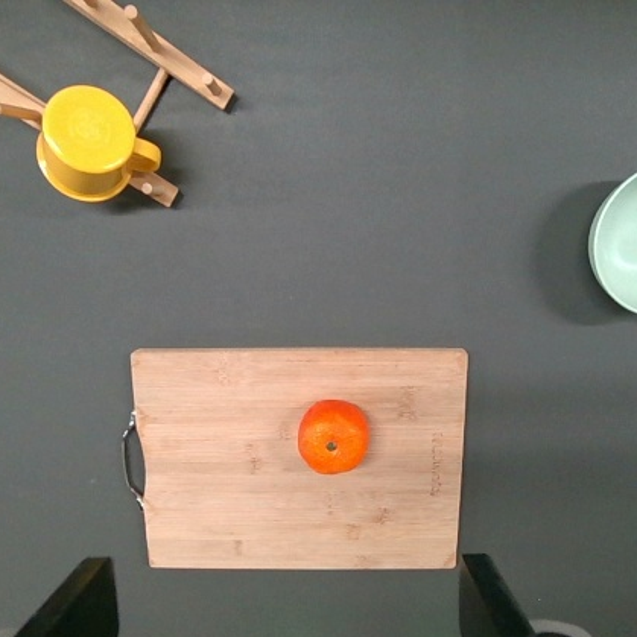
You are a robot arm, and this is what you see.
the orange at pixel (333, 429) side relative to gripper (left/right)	Right.
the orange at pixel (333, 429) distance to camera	53 cm.
